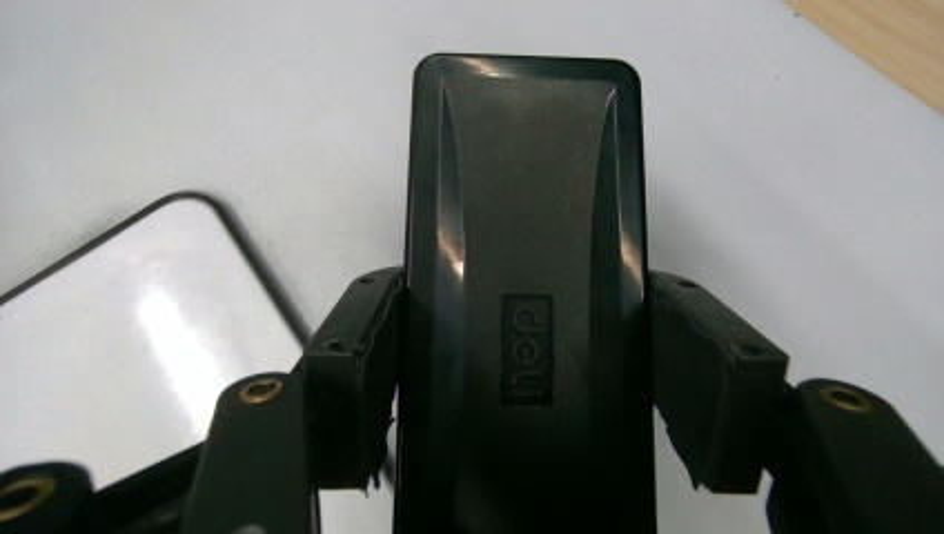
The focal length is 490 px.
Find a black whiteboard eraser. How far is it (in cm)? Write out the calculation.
Position in the image: (524, 301)
Endpoints: (408, 294), (646, 294)
Size in pixels = 646 − 408 = 238 px
Actual size ≈ 4.1 cm
Distance = focal length × actual size ÷ size in pixels = 490 × 4.1 ÷ 238 = 8.4 cm
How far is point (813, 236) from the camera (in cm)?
18.3
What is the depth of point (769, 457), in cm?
6.5
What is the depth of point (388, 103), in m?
0.211
